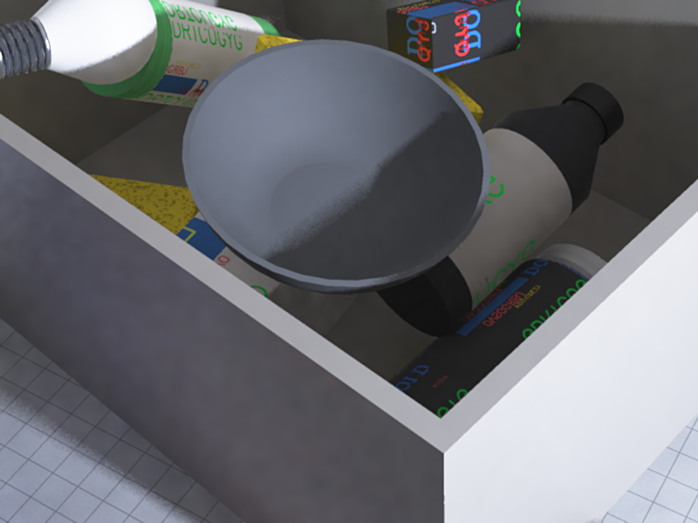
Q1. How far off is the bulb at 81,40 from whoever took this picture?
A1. Roughly 0.597 m from the viewpoint.

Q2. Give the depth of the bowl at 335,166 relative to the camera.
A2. It's 0.577 m away.

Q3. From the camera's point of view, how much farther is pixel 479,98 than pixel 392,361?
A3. Pixel 479,98 is 0.108 m farther back.

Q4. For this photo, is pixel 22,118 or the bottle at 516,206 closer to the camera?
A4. The bottle at 516,206 is nearer.

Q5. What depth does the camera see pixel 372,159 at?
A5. Its depth is about 0.580 m.

